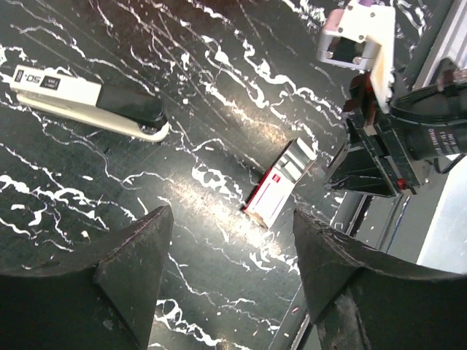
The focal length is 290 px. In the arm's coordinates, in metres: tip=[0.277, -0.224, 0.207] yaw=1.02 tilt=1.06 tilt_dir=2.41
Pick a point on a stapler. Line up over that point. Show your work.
Stapler: pixel (104, 106)
Where the gripper would land: (179, 219)
Offset right in the picture ~ -0.084 m
Offset up in the picture ~ 0.104 m
Picture right, in the arm's axes = (cos(yaw), sin(yaw)) = (cos(1.02), sin(1.02)) = (0.523, 0.852)
Picture up, in the arm's axes = (-sin(yaw), cos(yaw)) = (-0.852, 0.523)
Move = offset right * picture right + offset up * picture up = -0.084 * (0.523, 0.852) + 0.104 * (-0.852, 0.523) = (-0.133, -0.017) m
New position = tip + move = (0.277, -0.224) + (-0.133, -0.017) = (0.144, -0.241) m
Length of the move = sqrt((-0.133)**2 + (-0.017)**2) = 0.134 m
Lined up before moving (within 0.02 m)? 0.134 >= 0.02, so no
